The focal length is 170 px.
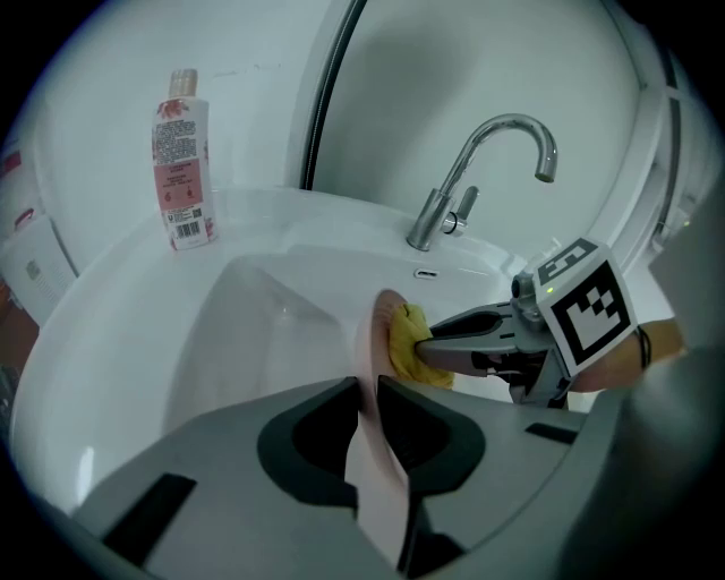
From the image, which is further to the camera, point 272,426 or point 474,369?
point 474,369

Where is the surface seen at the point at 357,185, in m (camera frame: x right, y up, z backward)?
(-0.017, 0.272, -0.398)

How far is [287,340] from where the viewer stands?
0.798 feet

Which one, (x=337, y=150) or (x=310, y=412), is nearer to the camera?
(x=310, y=412)

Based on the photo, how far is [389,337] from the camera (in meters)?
0.187

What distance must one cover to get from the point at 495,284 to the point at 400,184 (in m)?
0.356

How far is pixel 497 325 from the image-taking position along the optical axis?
0.134m

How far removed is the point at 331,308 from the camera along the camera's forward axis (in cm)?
27.9

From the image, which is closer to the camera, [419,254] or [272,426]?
[272,426]

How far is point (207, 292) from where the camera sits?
0.454 feet

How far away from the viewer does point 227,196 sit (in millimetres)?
209

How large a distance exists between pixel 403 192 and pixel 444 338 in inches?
16.17

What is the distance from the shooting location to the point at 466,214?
0.940 ft

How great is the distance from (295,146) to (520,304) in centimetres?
39.7

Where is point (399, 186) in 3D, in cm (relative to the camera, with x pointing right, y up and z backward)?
(9.4, 28.0, -40.9)

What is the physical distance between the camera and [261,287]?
22.1 cm

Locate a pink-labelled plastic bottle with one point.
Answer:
(184, 160)

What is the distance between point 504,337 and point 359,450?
22.7 centimetres
